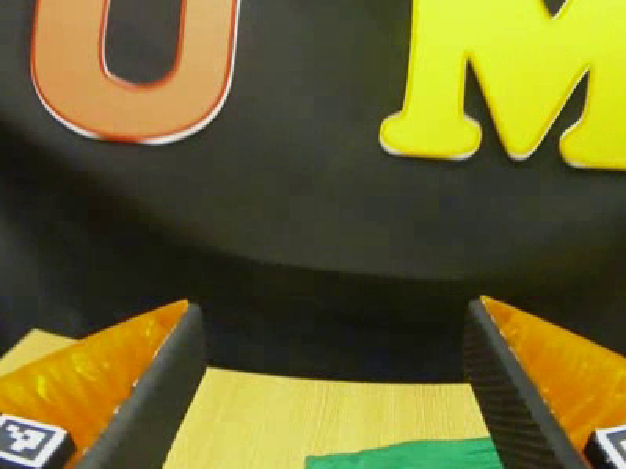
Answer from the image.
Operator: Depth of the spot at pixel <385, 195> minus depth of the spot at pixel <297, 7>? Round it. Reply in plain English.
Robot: The depth of the spot at pixel <385, 195> minus the depth of the spot at pixel <297, 7> comes out to 7 cm.
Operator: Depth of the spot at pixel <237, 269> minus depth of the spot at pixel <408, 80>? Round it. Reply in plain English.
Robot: The depth of the spot at pixel <237, 269> minus the depth of the spot at pixel <408, 80> comes out to 10 cm.
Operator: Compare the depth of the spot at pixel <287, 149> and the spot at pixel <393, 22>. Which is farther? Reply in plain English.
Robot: When the spot at pixel <287, 149> and the spot at pixel <393, 22> are compared by camera distance, the farther is the spot at pixel <287, 149>.
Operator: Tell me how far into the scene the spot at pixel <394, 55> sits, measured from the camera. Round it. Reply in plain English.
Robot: The camera depth at the spot at pixel <394, 55> is 39 cm.
